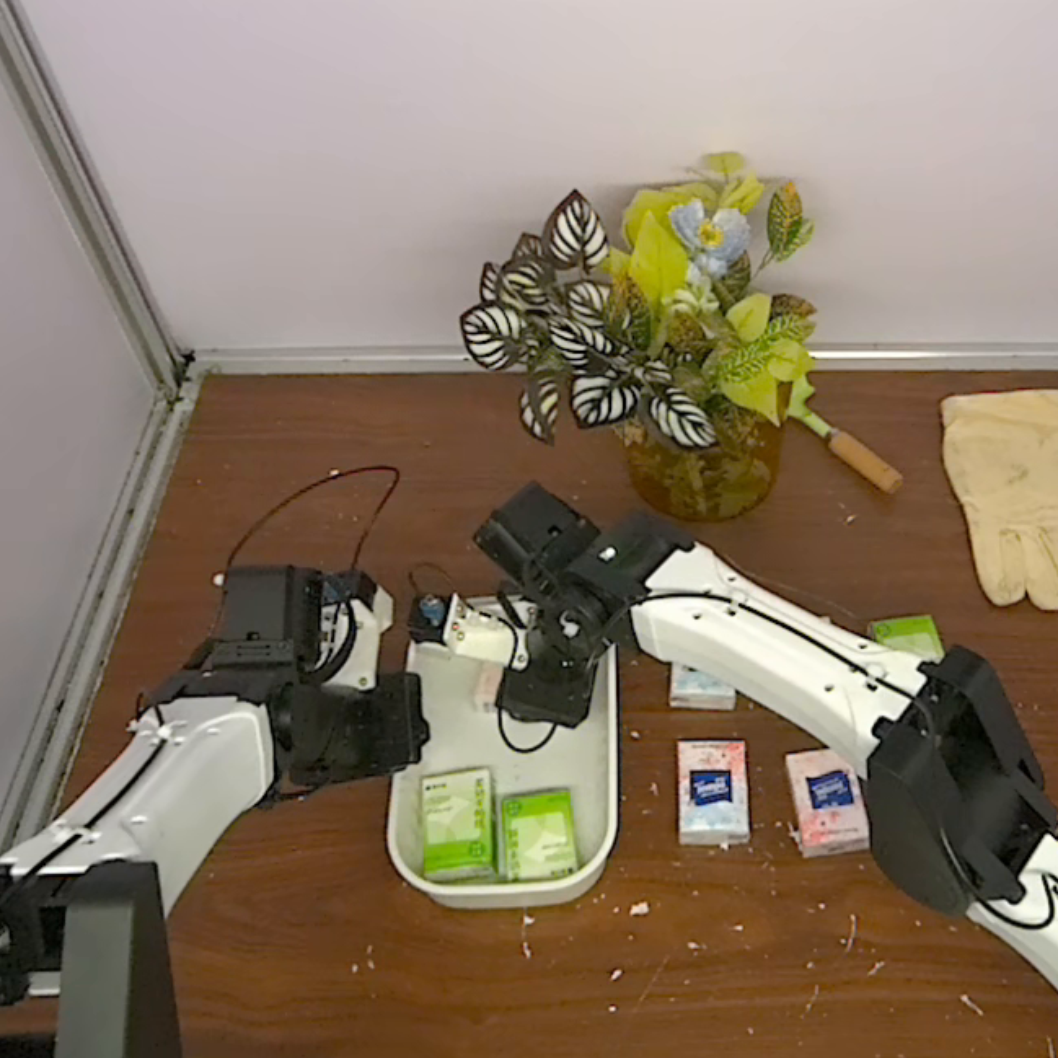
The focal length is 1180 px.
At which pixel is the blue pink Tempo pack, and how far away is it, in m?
(713, 770), 0.913 m
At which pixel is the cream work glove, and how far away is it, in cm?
(1047, 533), 108.1 cm
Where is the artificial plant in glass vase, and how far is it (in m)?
(667, 328), 0.945 m
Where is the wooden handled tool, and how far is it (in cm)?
(866, 467), 112.8 cm
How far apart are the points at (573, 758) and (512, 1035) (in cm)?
19.5
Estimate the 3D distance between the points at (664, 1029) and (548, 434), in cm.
43.2
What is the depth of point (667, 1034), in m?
0.821
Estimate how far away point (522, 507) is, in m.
0.803
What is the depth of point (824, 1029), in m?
0.821
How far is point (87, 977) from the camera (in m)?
0.442
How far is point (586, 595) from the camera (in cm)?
74.3
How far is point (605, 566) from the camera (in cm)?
74.3
